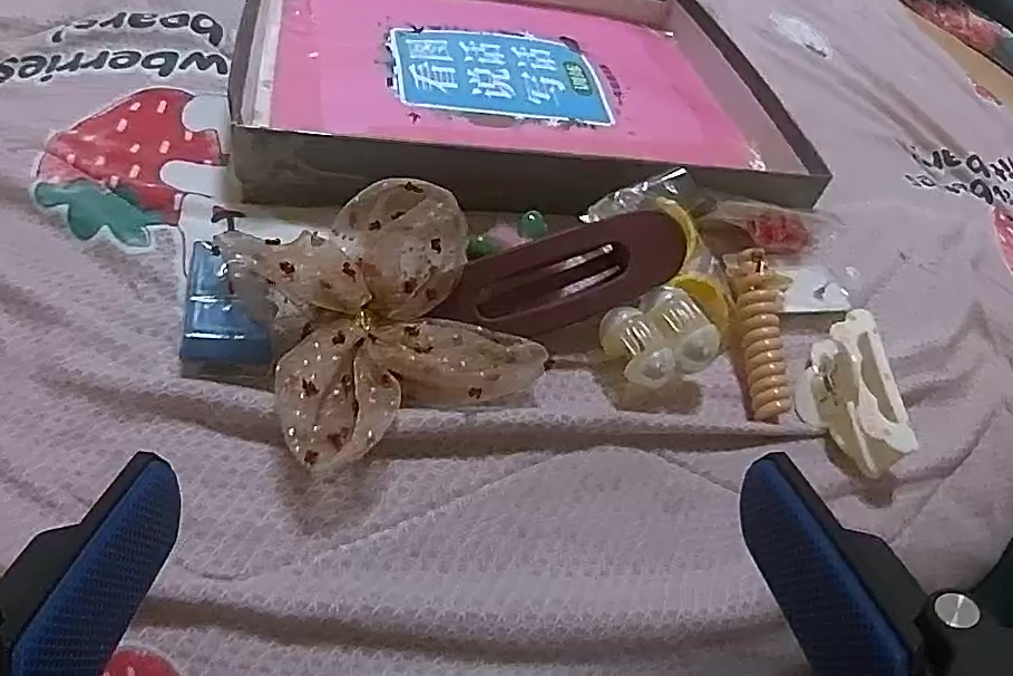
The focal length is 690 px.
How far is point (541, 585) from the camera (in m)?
0.201
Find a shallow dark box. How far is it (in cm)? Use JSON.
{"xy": [346, 173], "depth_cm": 27.7}
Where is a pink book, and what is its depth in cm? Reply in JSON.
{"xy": [513, 89], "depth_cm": 37.7}
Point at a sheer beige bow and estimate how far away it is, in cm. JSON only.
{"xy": [385, 312], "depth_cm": 23.3}
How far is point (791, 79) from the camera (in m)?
0.464
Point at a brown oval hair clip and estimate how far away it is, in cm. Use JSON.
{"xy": [568, 268], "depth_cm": 25.6}
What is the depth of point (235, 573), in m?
0.182
